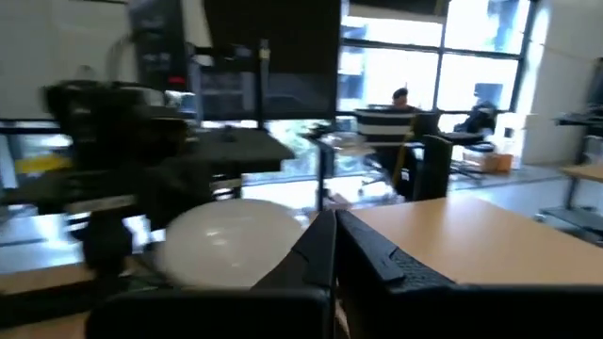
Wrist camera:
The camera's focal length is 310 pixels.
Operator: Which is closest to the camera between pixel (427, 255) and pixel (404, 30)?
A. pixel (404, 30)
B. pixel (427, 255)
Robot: B
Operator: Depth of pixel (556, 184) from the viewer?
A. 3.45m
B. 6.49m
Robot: A
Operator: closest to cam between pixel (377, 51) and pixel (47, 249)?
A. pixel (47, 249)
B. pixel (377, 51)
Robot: A
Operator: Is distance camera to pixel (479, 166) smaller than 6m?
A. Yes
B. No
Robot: A
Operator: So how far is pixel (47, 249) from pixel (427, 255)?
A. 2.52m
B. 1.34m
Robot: A
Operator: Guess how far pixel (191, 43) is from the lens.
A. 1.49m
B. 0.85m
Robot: B
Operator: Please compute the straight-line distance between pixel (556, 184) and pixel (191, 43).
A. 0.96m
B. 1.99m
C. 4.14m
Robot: C
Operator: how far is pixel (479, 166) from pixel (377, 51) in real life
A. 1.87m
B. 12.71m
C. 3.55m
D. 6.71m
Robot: A
